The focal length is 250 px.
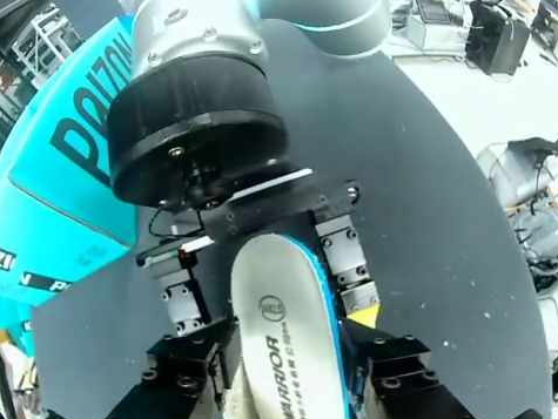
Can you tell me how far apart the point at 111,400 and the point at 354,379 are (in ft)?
0.819

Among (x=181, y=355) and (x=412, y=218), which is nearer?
(x=181, y=355)

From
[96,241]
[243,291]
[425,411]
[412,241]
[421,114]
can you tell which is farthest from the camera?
[421,114]

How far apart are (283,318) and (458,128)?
140.7 centimetres

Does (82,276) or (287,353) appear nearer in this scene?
(287,353)

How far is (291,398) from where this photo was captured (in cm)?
9.1

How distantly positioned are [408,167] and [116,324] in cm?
30.7

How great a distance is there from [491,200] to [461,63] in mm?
1949

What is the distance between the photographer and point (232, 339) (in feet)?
0.306

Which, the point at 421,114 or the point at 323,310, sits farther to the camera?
the point at 421,114

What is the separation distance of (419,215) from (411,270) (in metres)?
0.045

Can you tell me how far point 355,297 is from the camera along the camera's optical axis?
12.0 centimetres

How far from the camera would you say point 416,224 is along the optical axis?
0.169 metres

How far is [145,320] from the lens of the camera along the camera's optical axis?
0.181m

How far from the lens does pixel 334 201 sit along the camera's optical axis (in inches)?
4.90

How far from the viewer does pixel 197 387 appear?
0.060 meters

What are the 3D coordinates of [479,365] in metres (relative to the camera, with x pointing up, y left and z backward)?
(-0.111, -0.149, -0.109)

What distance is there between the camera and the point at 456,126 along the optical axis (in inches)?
40.45

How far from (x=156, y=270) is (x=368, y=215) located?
15.2 cm

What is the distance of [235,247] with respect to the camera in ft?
0.634

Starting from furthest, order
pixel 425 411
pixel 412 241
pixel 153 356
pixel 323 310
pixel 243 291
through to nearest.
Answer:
pixel 412 241 → pixel 243 291 → pixel 323 310 → pixel 153 356 → pixel 425 411

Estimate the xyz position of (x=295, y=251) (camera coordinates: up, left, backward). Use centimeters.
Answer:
(-1.8, -0.7, -10.5)

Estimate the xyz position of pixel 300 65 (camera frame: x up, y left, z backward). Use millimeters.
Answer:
(188, -26, -283)
